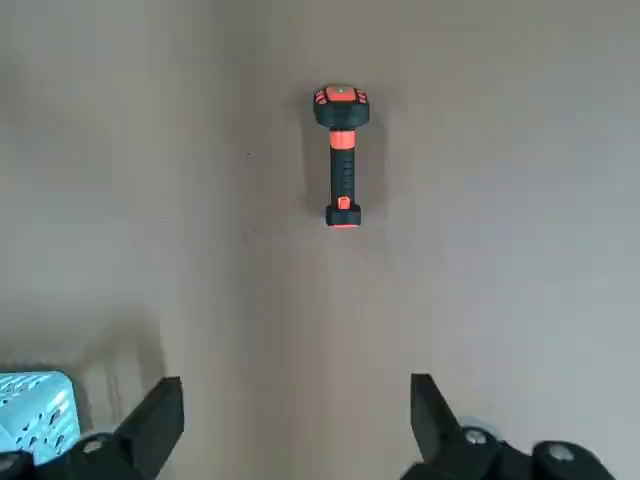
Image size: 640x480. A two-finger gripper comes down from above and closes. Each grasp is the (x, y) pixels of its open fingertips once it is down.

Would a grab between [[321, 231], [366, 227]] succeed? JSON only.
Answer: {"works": false, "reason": "slips"}

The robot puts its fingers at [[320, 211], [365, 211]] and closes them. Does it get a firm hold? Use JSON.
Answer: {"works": false, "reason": "off_balance"}

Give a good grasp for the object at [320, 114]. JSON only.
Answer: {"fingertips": [[322, 158], [361, 158]]}

